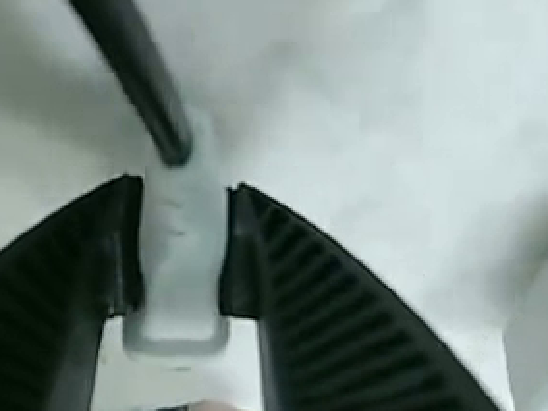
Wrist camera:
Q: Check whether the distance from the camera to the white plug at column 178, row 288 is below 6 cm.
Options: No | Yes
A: No
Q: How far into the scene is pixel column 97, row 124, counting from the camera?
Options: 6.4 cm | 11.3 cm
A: 11.3 cm
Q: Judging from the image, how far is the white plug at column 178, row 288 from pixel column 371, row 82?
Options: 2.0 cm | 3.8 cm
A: 3.8 cm
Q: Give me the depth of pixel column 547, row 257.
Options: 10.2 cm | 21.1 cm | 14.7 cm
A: 14.7 cm
